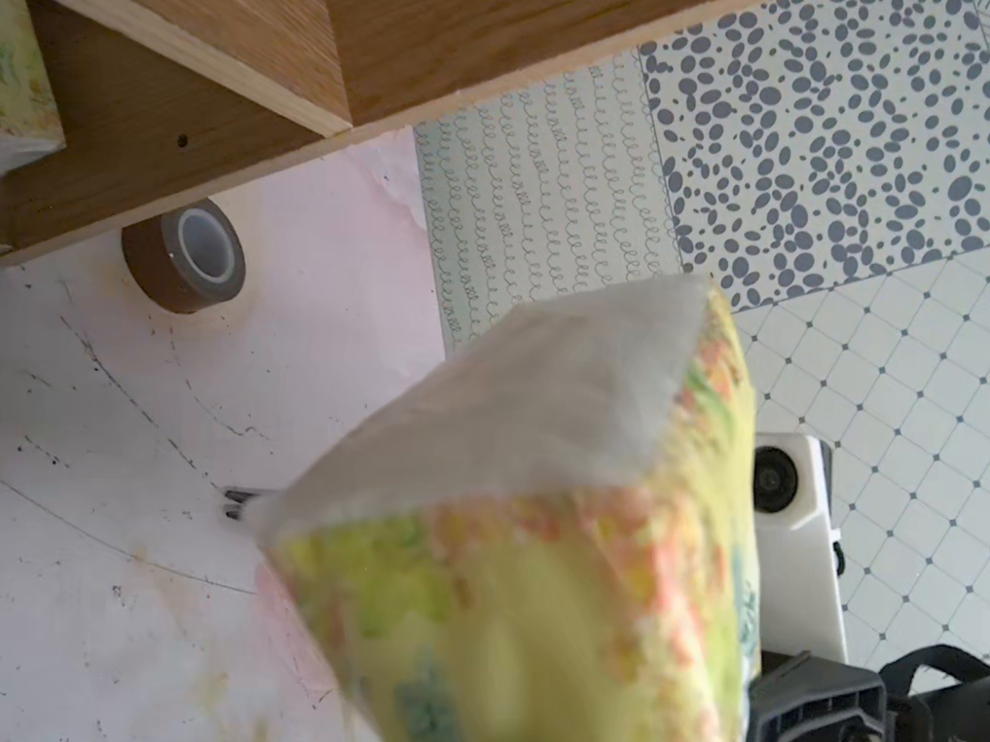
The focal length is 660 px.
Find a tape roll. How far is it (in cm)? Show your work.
Location: (183, 250)
Edge pixels: (135, 278), (238, 241)
Apparent span = sqrt((238 - 135)^2 + (278 - 241)^2) = 109 px
Real span: about 5.6 cm
Distance from the camera = focal length * real span / apparent span = 660 * 5.6 / 109 = 33.9 cm
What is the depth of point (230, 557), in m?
0.360
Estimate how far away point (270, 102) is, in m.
0.195
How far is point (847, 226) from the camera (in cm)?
67.6
